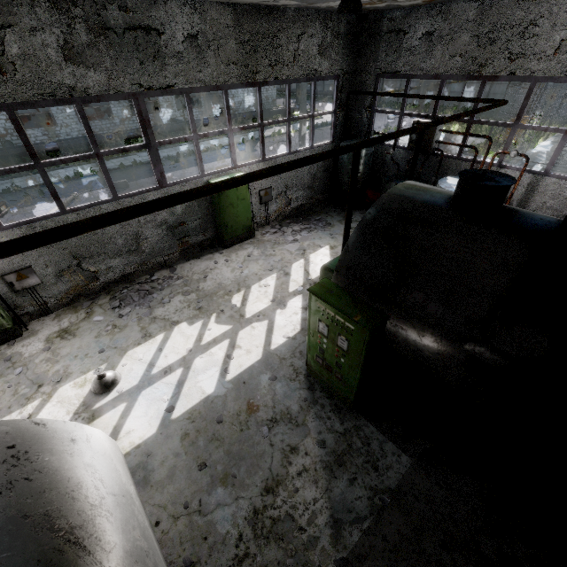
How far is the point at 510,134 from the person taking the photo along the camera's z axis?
354 inches

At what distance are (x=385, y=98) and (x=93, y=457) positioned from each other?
5226 cm

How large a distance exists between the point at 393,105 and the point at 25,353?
4681cm

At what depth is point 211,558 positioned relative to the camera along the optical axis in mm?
4141

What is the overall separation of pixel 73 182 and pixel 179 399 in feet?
59.5

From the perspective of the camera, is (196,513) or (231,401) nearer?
(196,513)

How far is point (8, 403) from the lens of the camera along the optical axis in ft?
20.1

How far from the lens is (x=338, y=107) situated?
39.5 feet

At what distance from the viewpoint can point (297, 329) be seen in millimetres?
7590

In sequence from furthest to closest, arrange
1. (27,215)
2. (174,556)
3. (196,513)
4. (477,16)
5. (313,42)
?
(27,215) → (313,42) → (477,16) → (196,513) → (174,556)

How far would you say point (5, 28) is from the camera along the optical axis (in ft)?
18.0

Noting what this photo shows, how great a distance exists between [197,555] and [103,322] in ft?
20.1

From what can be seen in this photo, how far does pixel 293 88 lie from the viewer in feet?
178

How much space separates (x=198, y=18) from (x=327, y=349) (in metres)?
8.99

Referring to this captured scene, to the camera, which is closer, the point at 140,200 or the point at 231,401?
the point at 231,401

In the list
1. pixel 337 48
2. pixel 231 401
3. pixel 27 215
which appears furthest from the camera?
pixel 27 215

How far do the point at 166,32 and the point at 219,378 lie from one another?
28.3 feet

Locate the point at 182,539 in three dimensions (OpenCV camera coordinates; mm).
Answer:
(-1531, 3892, 4316)

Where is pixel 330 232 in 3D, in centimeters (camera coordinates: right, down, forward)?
(195, -210, 1169)

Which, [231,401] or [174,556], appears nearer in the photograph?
[174,556]

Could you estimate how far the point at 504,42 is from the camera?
27.0ft

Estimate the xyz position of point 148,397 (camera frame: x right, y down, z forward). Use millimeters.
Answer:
(-2934, 2472, 6156)

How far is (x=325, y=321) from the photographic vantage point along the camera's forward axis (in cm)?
506
